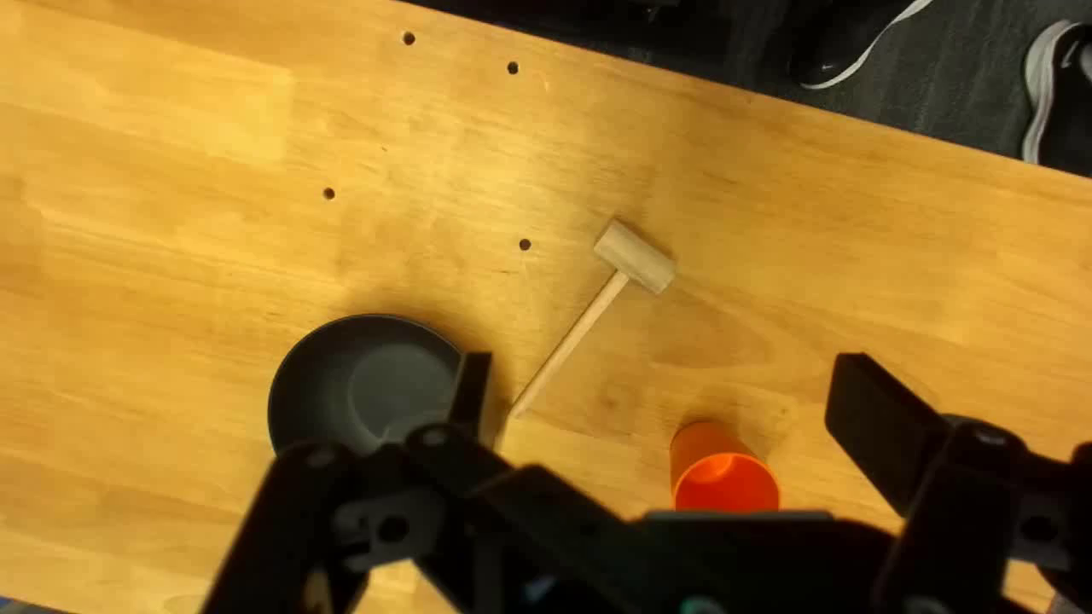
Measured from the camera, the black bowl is 20.6 in away.
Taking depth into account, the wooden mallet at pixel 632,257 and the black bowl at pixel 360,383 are 9.8 in apart.
